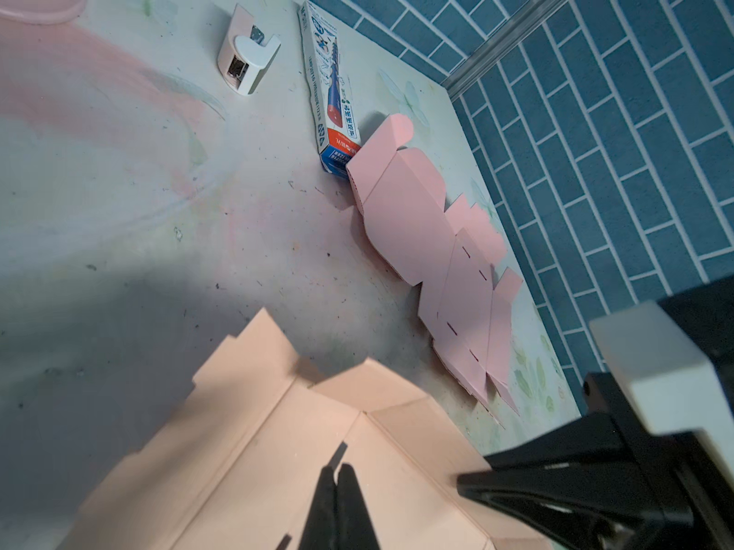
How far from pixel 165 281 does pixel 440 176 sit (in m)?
0.380

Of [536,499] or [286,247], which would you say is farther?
[286,247]

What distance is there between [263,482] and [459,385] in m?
0.256

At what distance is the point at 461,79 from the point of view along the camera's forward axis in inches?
28.45

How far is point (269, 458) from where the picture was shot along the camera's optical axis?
134 millimetres

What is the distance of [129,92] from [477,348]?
0.401m

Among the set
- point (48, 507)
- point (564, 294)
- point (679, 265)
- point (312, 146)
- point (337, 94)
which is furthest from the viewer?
point (564, 294)

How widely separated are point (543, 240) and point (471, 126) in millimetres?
282

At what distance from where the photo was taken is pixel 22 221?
0.127 metres

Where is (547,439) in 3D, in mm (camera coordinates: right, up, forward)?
(94, -81, 167)

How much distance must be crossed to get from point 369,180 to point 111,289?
9.68 inches

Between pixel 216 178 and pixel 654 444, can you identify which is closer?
pixel 654 444

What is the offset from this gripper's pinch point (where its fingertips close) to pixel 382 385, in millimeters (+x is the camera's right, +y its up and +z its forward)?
(17, 13, 43)

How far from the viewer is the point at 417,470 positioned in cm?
17.6

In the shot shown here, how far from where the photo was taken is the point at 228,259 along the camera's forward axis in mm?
195

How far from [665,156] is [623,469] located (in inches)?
23.90

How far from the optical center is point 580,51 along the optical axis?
2.036ft

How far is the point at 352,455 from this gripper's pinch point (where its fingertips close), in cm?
7.8

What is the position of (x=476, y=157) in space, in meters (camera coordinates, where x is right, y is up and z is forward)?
(0.238, 0.241, 0.742)

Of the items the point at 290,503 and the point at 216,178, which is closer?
the point at 290,503

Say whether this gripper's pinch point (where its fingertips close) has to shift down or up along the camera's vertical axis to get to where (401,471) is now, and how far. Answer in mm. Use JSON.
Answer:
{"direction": "down", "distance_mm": 47}

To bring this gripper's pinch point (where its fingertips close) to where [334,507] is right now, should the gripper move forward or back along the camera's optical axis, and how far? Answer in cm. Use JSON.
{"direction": "back", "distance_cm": 1.8}

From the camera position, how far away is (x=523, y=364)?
488mm

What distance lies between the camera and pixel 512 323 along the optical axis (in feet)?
1.686

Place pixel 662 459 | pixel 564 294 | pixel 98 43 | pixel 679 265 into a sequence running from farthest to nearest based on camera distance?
pixel 564 294 → pixel 679 265 → pixel 98 43 → pixel 662 459

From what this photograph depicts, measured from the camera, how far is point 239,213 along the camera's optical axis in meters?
0.213

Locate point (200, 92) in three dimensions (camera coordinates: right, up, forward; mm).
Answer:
(-124, 126, 227)
